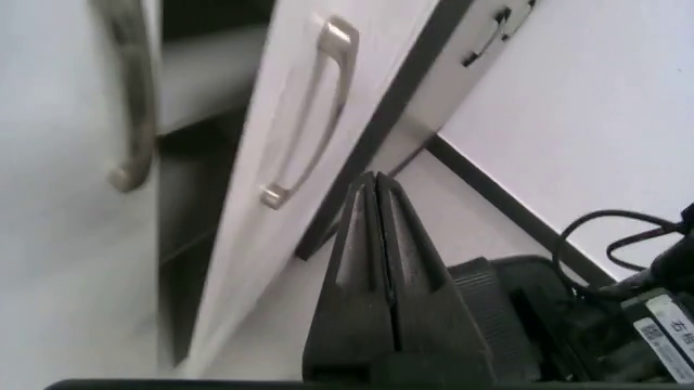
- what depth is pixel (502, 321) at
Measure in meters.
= 0.246
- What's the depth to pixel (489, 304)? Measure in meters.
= 0.252
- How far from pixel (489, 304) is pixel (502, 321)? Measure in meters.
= 0.013
